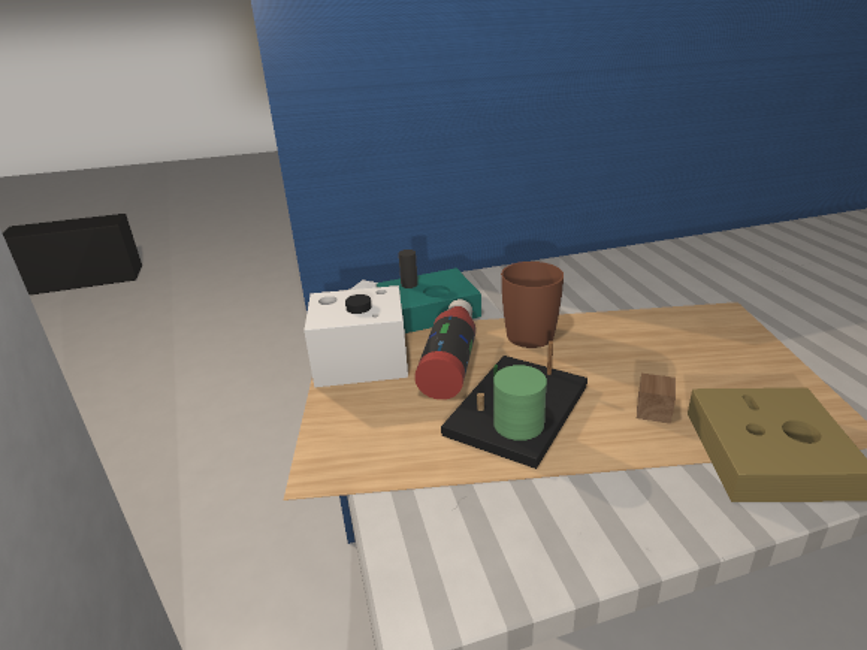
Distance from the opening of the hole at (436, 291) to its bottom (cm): 0.5 cm
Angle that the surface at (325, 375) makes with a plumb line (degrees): 0 degrees
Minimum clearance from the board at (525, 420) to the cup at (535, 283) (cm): 4.0 cm
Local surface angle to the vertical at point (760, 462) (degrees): 90 degrees
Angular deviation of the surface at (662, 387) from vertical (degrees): 88 degrees
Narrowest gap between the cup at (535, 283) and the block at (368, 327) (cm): 11.7 cm
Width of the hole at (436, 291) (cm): 3.4 cm
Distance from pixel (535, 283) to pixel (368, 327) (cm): 22.1 cm
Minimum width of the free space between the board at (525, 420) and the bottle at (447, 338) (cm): 1.0 cm
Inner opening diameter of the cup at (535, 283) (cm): 6.8 cm
